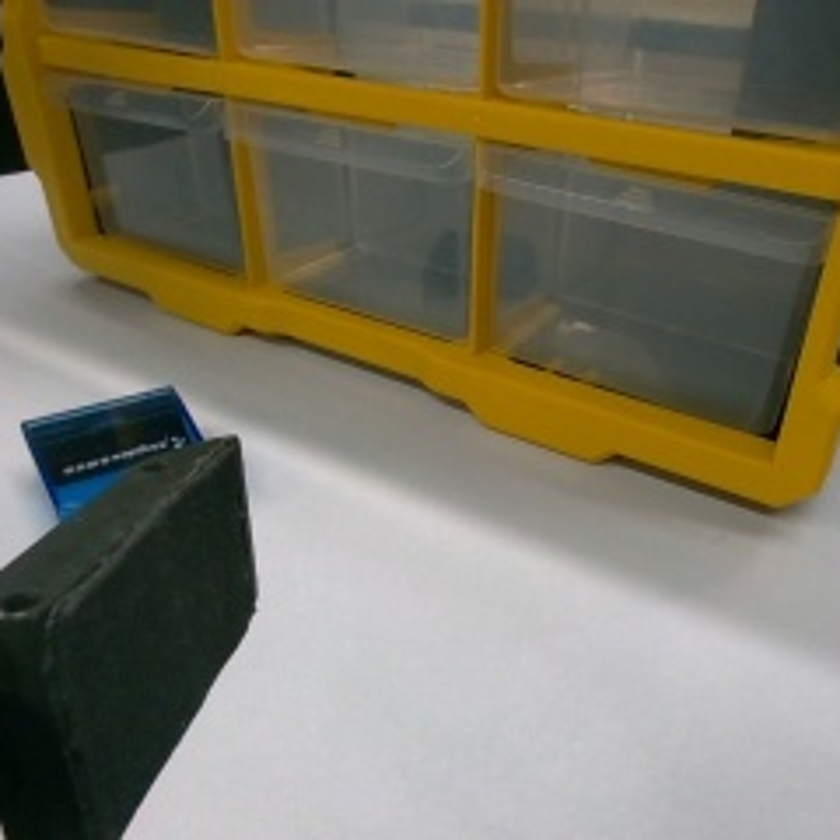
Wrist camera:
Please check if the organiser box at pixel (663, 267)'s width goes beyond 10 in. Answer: No
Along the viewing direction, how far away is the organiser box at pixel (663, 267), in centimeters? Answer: 25.3 cm
